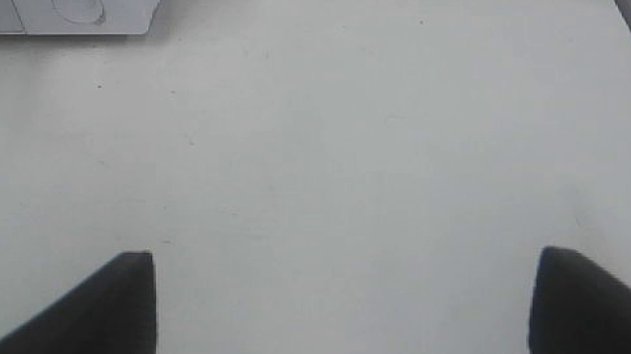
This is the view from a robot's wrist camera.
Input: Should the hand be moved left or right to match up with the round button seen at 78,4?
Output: Left.
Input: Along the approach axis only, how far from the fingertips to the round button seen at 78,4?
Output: 15.5in.
